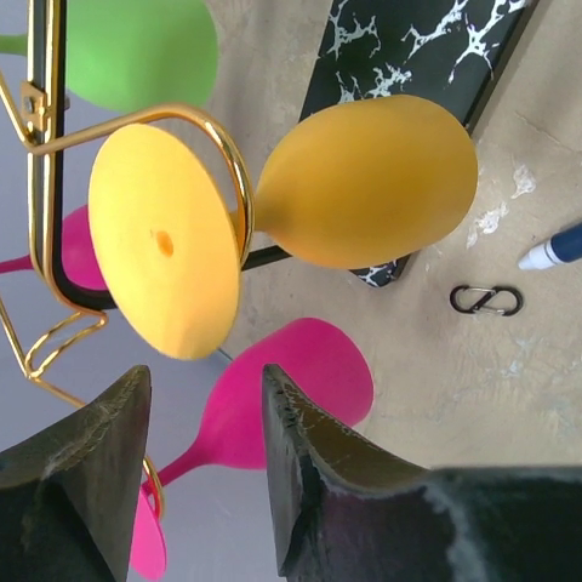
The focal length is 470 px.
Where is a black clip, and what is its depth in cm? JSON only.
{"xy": [480, 306], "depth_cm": 35.9}
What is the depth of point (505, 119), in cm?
31.6
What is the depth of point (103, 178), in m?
0.158
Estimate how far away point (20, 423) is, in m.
0.566
